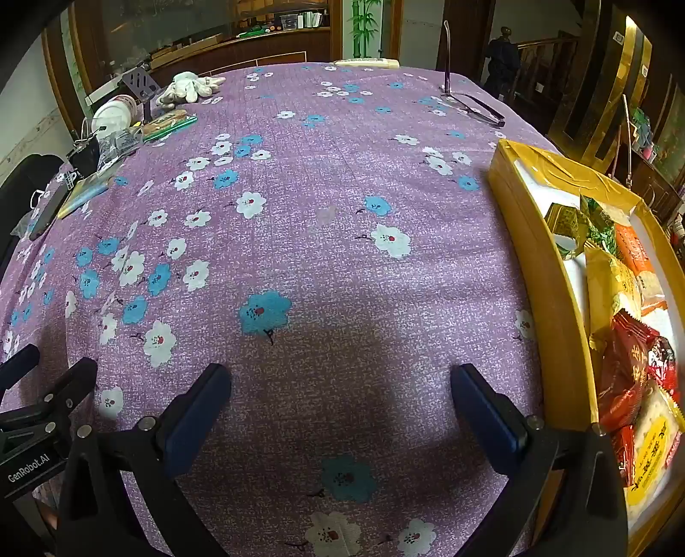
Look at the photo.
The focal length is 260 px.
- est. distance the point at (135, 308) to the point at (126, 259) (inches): 1.8
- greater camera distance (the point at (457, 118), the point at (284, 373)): point at (457, 118)
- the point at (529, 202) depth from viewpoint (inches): 4.6
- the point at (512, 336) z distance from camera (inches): 4.6
